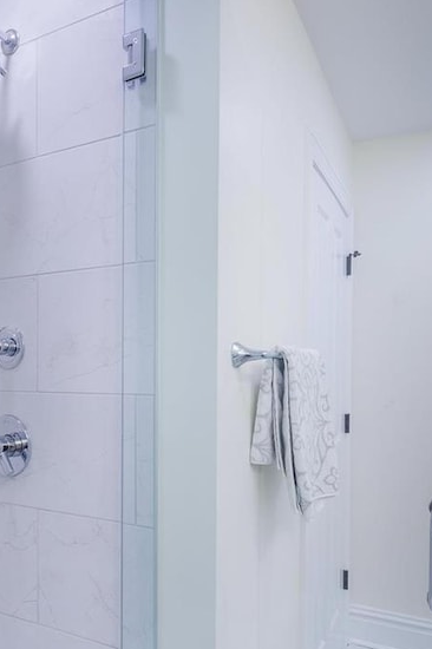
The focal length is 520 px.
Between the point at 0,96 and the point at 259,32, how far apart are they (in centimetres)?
66

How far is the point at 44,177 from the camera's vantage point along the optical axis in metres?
1.30

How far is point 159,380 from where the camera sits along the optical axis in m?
1.10

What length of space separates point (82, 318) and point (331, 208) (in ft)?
1.93

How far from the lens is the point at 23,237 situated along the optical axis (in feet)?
4.29

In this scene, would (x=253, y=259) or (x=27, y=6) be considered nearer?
(x=253, y=259)

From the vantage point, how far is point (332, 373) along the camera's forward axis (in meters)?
1.09

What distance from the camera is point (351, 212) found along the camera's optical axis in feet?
3.60

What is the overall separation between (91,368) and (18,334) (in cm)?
24

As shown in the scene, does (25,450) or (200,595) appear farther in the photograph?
(25,450)

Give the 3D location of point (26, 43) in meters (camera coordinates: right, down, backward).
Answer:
(-0.47, -0.67, -1.37)

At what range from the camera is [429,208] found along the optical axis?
105 cm

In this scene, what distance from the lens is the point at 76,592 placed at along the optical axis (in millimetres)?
1109

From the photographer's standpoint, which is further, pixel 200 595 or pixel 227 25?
pixel 227 25

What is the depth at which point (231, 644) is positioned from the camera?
1.00 m

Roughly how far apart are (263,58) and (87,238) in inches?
21.1

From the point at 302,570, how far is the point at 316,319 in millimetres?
549

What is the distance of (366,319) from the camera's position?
1.07m

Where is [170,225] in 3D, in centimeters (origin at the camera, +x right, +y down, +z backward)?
(-10, -20, -114)

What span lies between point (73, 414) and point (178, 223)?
19.4 inches

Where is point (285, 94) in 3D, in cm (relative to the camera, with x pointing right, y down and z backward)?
(14, -47, -121)
